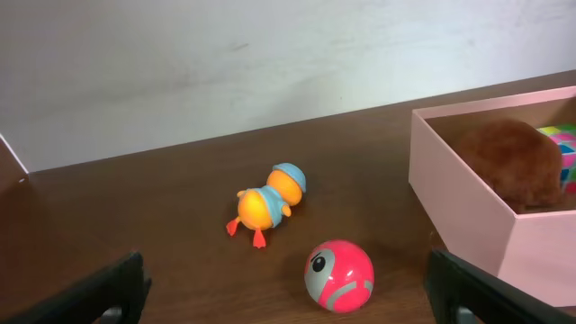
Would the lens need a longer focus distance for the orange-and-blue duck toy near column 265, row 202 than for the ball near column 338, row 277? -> yes
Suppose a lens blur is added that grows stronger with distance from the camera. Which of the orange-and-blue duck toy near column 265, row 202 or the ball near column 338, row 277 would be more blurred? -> the orange-and-blue duck toy
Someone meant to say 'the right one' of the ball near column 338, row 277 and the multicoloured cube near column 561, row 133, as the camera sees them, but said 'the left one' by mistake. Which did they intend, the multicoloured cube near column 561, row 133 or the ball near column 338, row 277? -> the multicoloured cube
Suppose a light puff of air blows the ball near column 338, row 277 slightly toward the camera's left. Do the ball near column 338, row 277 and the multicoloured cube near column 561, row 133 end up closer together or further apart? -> further apart
